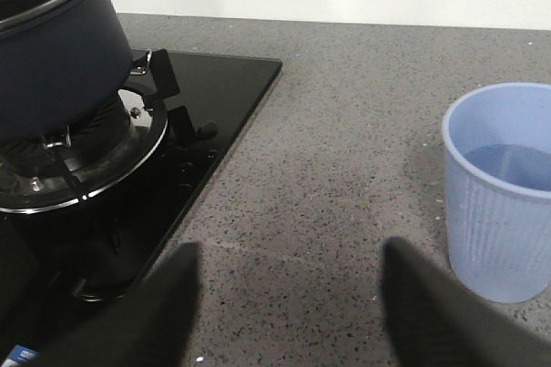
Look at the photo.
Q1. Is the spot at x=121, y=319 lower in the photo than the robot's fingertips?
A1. Yes.

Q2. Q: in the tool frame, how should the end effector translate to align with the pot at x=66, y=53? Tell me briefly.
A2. Roughly 15.3 cm to the left and 2.5 cm up.

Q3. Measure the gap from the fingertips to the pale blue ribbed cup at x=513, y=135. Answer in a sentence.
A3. It measures 17.6 cm.

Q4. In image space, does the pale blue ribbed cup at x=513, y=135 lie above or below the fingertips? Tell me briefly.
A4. The pale blue ribbed cup at x=513, y=135 appears above the fingertips in the photo.

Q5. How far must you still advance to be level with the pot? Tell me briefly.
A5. Close to 21.4 cm.

